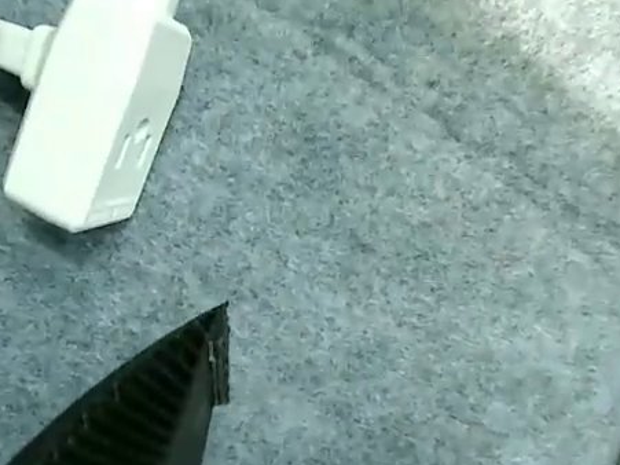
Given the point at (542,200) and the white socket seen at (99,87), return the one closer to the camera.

the white socket seen at (99,87)

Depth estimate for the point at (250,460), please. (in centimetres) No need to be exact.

17 centimetres

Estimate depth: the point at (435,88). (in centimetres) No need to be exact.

15 centimetres

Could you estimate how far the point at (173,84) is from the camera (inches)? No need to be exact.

5 inches

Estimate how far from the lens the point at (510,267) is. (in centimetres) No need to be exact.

16 centimetres

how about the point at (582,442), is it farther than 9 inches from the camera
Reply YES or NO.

NO

